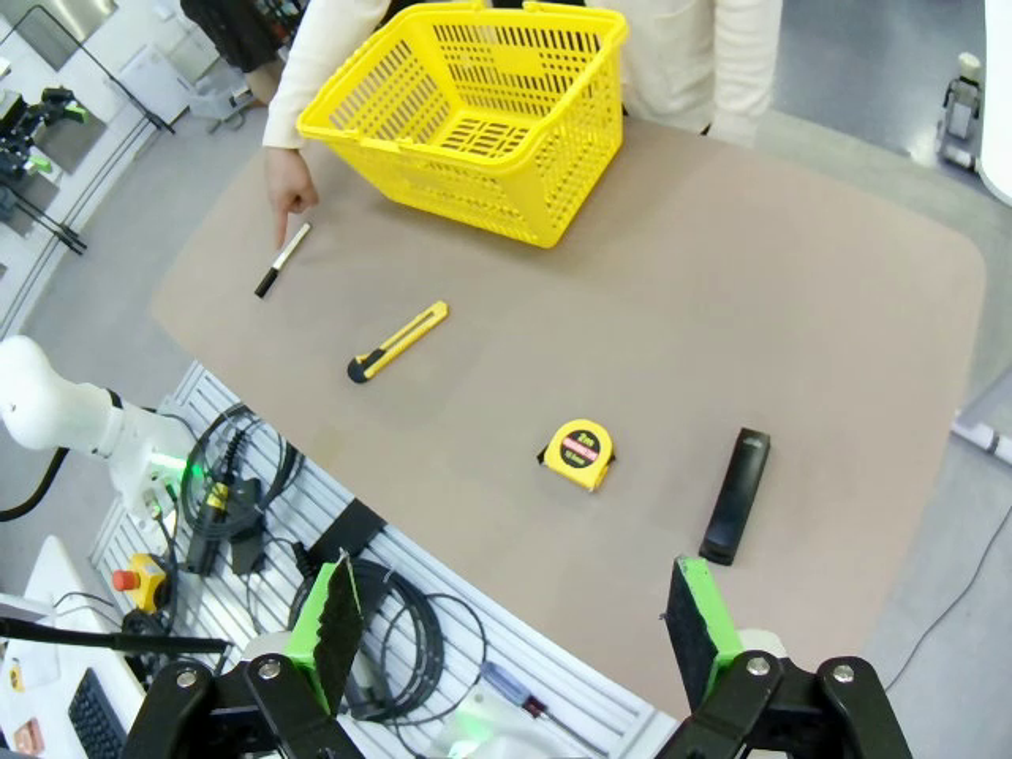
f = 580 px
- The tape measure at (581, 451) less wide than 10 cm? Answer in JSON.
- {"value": true}
